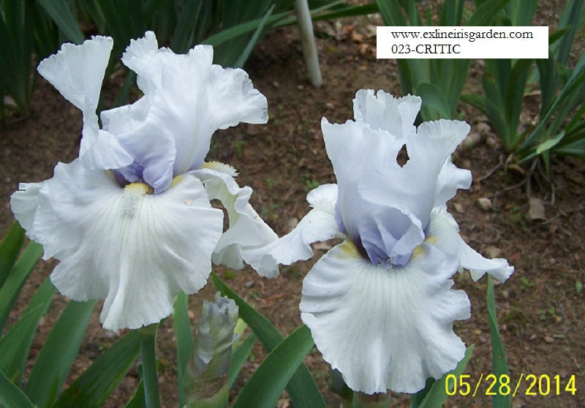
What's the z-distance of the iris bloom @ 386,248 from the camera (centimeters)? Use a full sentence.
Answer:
The z-distance from the camera to the iris bloom @ 386,248 is 50.2 cm.
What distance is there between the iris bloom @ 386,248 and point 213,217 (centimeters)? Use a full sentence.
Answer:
The distance of the iris bloom @ 386,248 from point 213,217 is about 9.0 cm.
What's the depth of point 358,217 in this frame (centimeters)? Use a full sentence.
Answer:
The depth of point 358,217 is 51.0 cm.
